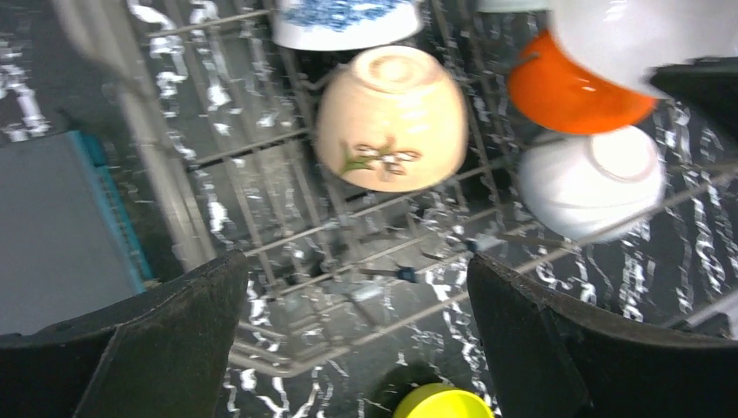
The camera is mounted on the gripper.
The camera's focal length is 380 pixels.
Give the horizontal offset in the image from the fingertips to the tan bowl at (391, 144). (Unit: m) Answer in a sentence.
Measured left/right from the fingertips, the tan bowl at (391, 144) sits 0.021 m right.
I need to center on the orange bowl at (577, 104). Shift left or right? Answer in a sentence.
The side of the gripper that the orange bowl at (577, 104) is on is the right.
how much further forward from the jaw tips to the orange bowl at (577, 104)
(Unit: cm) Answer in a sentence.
The forward distance from the fingertips along the tool axis to the orange bowl at (577, 104) is 16.9 cm.
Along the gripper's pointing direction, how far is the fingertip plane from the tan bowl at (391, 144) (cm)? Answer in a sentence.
To be level with the tan bowl at (391, 144), the gripper must still advance 10.8 cm.
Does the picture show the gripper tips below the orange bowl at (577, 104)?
Yes.
